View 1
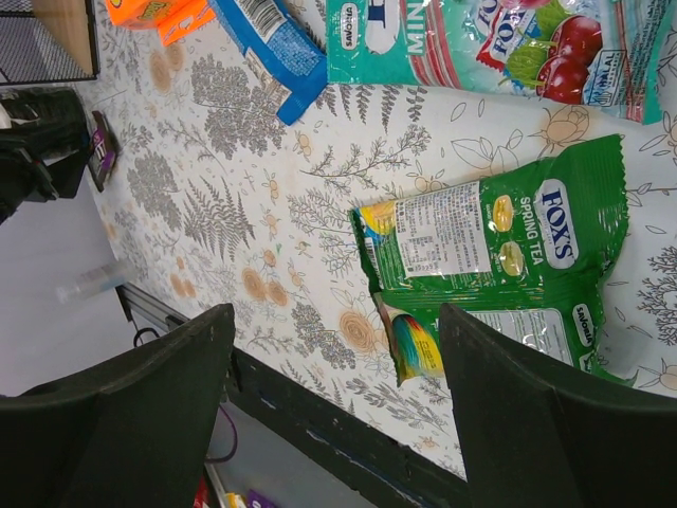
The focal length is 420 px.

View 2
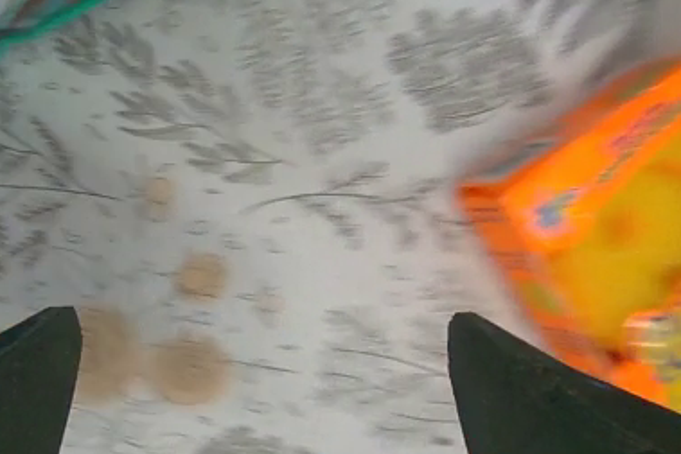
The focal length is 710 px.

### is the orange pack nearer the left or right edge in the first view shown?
left

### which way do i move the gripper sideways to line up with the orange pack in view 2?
right

